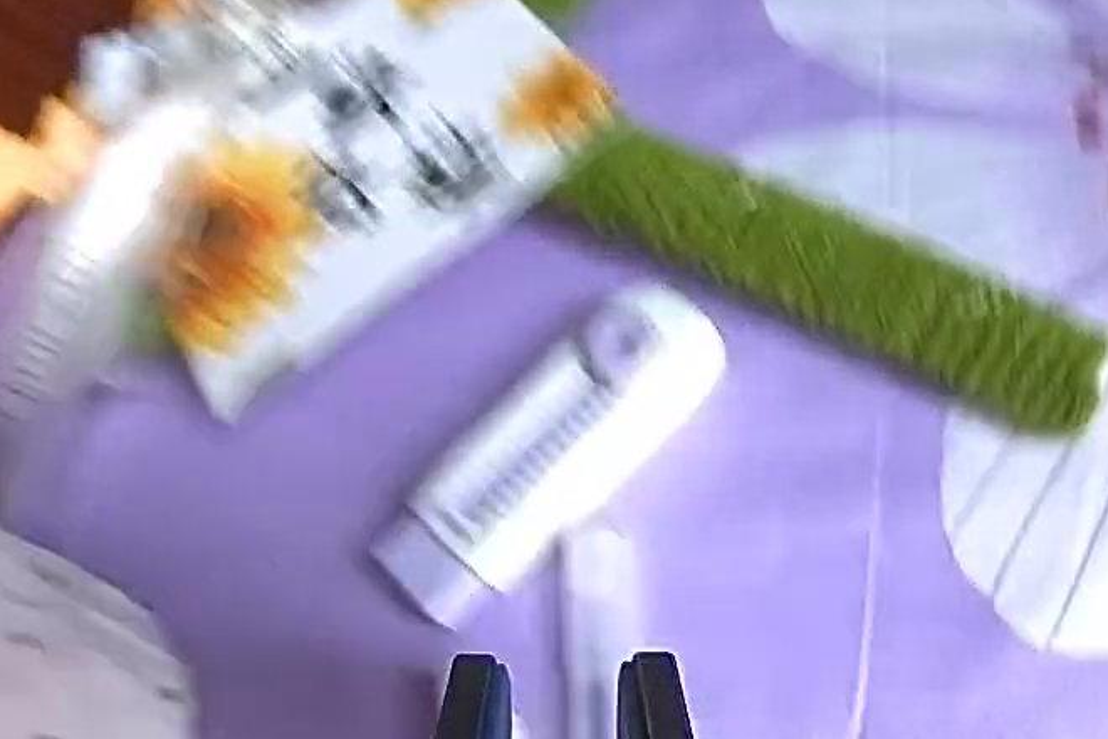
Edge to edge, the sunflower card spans 10.7 cm.
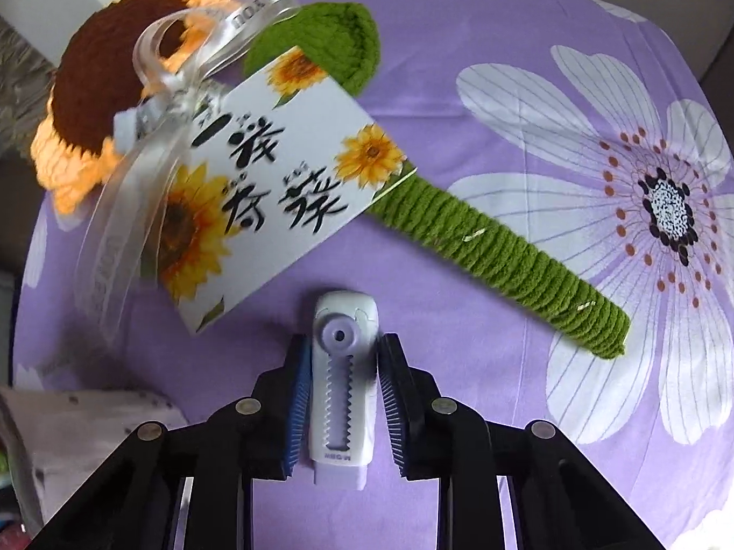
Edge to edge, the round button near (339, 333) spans 1.4 cm.
